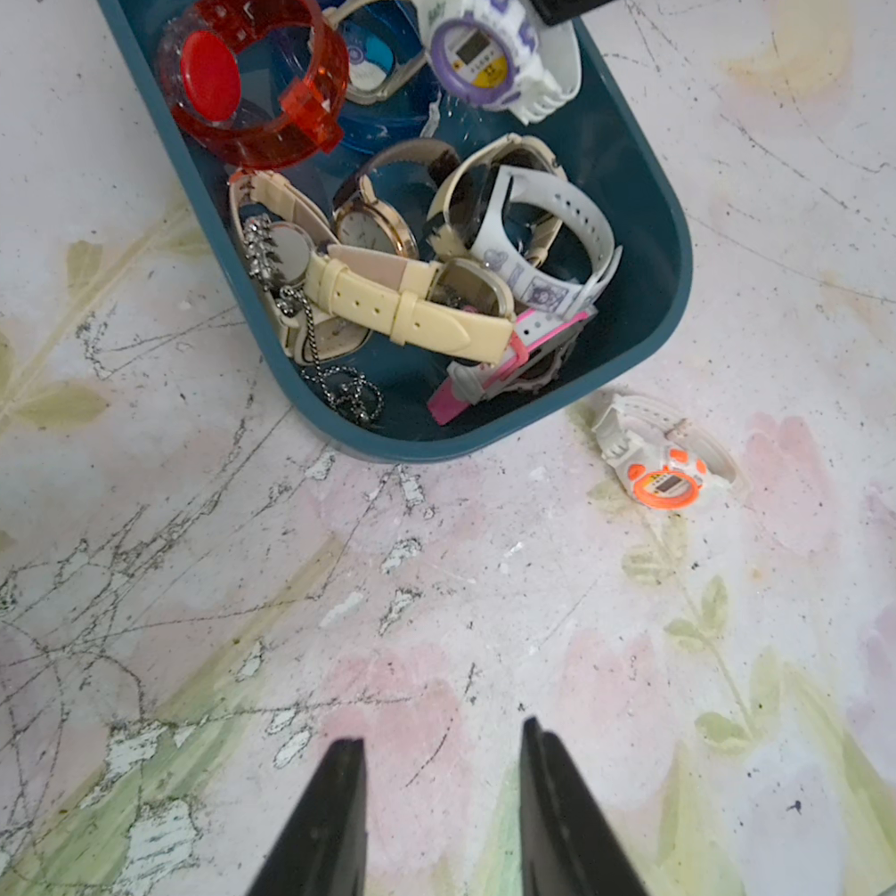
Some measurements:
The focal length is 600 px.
<question>Seen from the wrist camera, if the gripper carried a box over to the orange-and-white watch at <664, 476>, which way would the gripper move, right or left?
A: right B: left</question>
<answer>A: right</answer>
<question>Splitting the photo into two halves along a vertical line through the gripper, is the orange-and-white watch at <664, 476> found in the right or left part?
A: left B: right</question>
<answer>B: right</answer>
